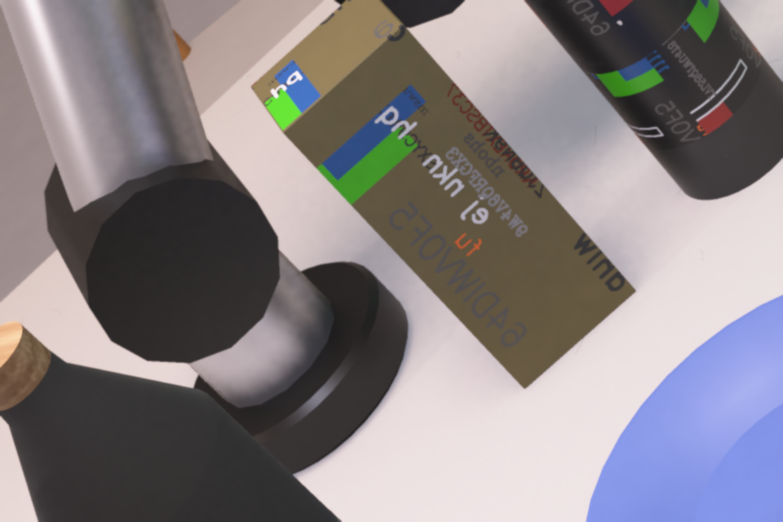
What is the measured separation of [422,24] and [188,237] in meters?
0.40

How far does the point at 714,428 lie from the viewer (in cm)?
105.8

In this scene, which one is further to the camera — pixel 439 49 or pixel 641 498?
pixel 439 49

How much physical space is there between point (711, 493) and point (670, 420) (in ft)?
0.15

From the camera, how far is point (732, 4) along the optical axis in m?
1.31

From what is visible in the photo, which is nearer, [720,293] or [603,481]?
[603,481]

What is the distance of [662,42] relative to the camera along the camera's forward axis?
1.14 m

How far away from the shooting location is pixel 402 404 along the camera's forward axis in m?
1.25

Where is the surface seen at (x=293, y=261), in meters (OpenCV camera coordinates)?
(-0.061, 0.000, 1.442)

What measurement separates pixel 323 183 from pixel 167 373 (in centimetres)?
15.9

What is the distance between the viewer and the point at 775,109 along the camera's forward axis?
1.18 metres

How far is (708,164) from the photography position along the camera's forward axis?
1178 millimetres

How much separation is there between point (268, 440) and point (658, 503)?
282 millimetres

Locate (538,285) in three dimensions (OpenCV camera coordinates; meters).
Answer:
(0.074, 0.013, 1.167)

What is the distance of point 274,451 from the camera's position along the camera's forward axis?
4.131 ft

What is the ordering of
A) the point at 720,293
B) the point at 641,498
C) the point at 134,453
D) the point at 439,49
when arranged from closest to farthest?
the point at 134,453
the point at 641,498
the point at 720,293
the point at 439,49

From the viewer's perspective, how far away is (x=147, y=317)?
3.965 ft

